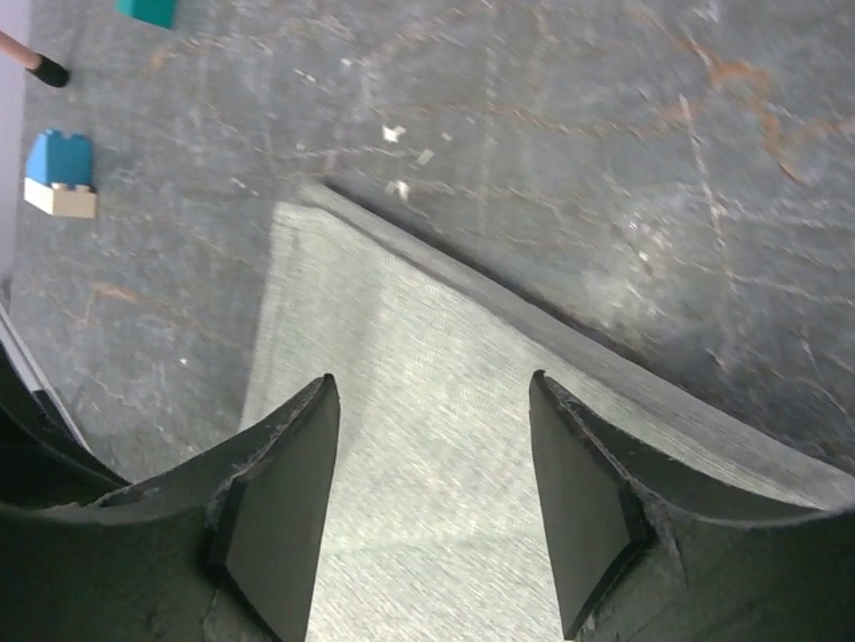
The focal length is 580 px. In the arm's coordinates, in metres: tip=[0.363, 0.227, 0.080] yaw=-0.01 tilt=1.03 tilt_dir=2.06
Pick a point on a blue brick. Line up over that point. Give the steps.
Blue brick: pixel (58, 163)
Going straight down, the gripper lands at: (558, 364)
Error right in the picture ≈ -0.418 m
Error up in the picture ≈ 0.130 m
Picture right, in the arm's axes = (cos(yaw), sin(yaw)) = (cos(-0.01), sin(-0.01)) = (1.000, -0.010)
Picture up, in the arm's axes = (-sin(yaw), cos(yaw)) = (0.010, 1.000)
Move = error right · picture right + error up · picture up = -0.418 · (1.000, -0.010) + 0.130 · (0.010, 1.000) = (-0.417, 0.134) m
New position = tip + move = (0.363, 0.227) + (-0.417, 0.134) = (-0.054, 0.361) m
Distance to move = √((-0.417)² + 0.134²) = 0.438 m
Already lined up (within 0.02 m)? 0.438 ≥ 0.02, so no
